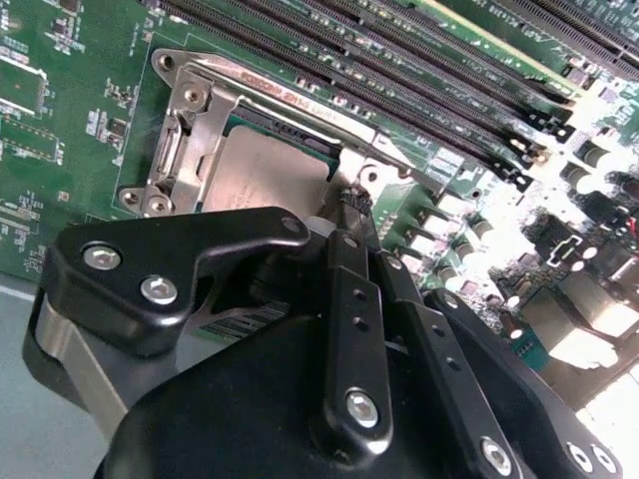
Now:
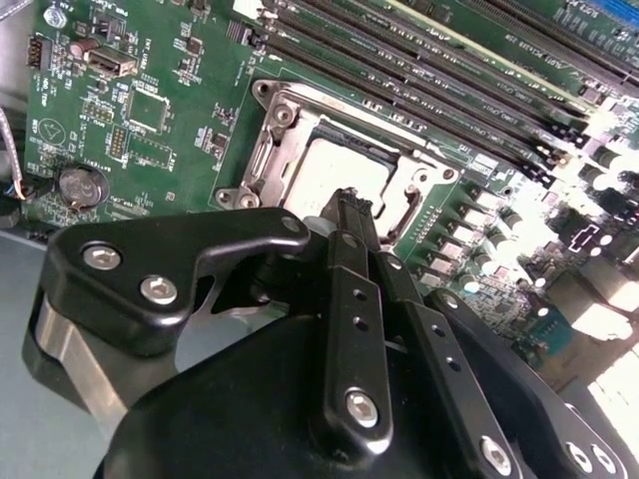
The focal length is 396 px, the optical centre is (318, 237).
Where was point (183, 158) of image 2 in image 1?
[73, 148]
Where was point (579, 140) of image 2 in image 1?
[562, 132]
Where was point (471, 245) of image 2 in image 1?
[433, 258]
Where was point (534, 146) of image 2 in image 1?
[508, 139]
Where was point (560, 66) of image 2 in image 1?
[540, 39]
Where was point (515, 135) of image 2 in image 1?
[485, 125]
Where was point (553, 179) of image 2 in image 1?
[530, 179]
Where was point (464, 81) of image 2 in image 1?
[421, 55]
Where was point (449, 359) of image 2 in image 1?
on the gripper
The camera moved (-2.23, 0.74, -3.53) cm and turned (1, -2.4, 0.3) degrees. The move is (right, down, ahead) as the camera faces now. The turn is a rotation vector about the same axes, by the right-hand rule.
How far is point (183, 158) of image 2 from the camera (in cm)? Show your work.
In image 1: (73, 148)
Lens distortion: small
Corrected for the turn = (73, 148) rotated by (-1, 2.4, -0.3) degrees = (96, 159)
Disparity in x = 96 - 183 = -87 px
Pixels from centre = 96 - 318 = -222 px
Depth = (focal length * move right - pixels from centre * move ahead) / disparity = (396 * (-2.23) - (-222) * (-3.53)) / (-87) = (-883.08 - 783.66) / (-87) = -1666.74 / (-87) = 19.2 cm
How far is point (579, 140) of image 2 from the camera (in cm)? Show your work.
In image 1: (562, 132)
Lens distortion: small
Corrected for the turn = (562, 132) rotated by (-1, 2.4, -0.3) degrees = (584, 135)
Disparity in x = 584 - 579 = 5 px, too small to triangulate
Estimated depth: about 16.6 cm
